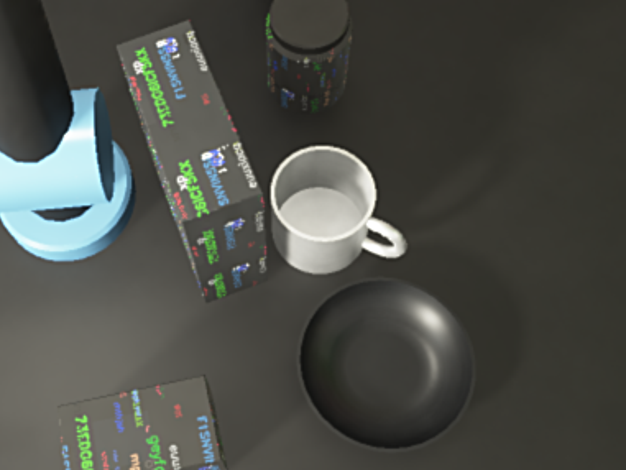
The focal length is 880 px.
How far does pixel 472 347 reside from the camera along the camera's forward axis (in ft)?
2.516

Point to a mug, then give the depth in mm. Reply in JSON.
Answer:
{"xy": [326, 209], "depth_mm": 834}

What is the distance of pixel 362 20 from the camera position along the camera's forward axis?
0.913 meters

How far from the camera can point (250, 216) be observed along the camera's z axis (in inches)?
25.63

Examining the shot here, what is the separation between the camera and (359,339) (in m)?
0.792

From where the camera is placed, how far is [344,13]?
77.2cm

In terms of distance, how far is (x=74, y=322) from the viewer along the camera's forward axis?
2.597ft

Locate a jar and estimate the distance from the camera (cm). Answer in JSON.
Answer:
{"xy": [308, 46], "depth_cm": 76.1}

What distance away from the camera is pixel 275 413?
2.529 ft

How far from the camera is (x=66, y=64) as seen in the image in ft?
2.910
